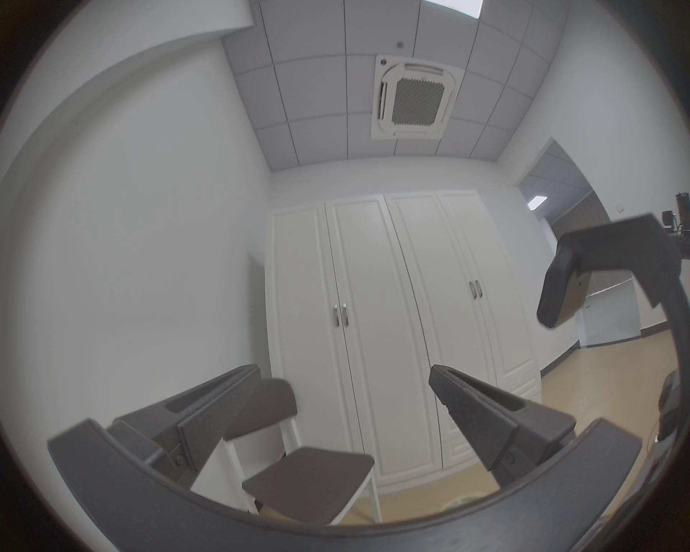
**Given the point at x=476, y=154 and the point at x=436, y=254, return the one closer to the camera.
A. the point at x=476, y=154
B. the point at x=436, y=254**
B

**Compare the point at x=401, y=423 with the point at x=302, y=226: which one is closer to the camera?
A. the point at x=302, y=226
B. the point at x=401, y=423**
B

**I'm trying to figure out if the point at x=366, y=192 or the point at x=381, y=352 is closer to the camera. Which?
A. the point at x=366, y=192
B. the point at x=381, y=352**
B

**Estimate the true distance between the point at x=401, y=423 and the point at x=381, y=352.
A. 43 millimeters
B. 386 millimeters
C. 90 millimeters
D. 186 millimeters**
B

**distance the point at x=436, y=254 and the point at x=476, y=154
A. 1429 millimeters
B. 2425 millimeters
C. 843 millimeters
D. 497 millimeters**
B

